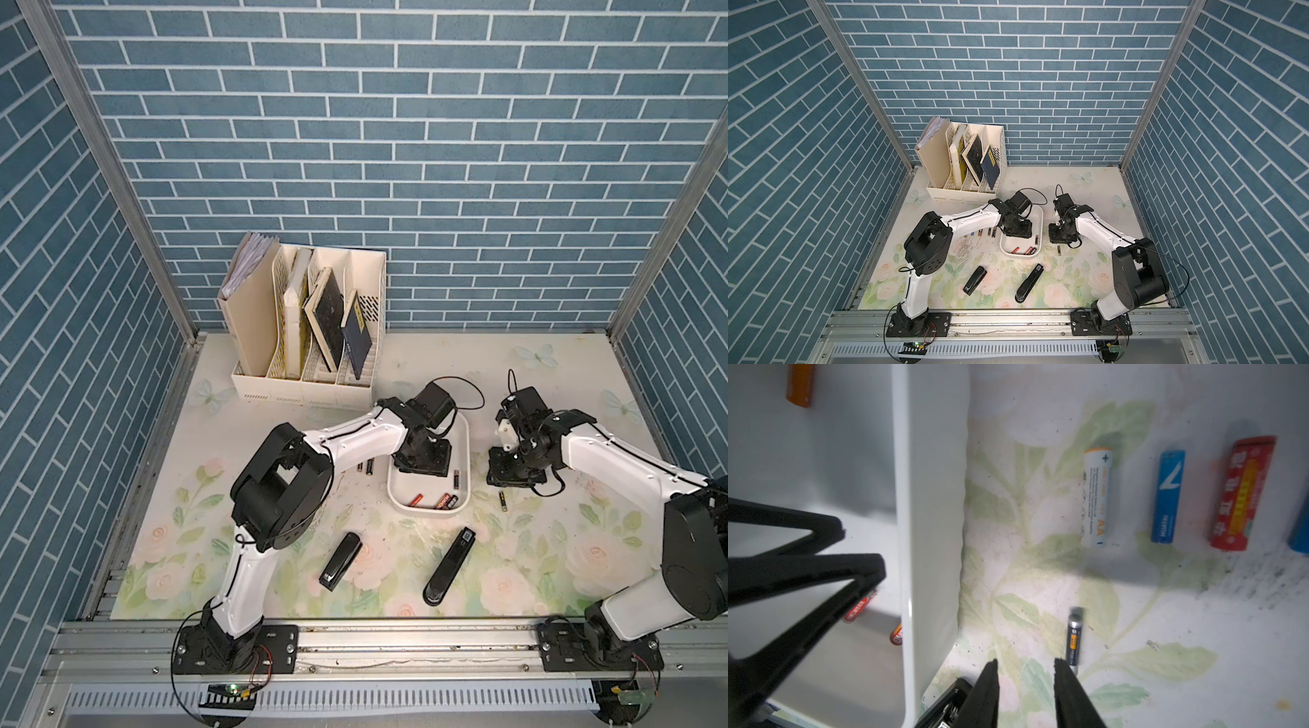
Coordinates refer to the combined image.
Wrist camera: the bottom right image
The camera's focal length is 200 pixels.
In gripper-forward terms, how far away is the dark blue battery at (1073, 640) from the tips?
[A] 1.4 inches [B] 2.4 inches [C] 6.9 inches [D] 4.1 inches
A
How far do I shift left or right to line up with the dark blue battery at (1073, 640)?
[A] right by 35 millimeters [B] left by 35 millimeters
A
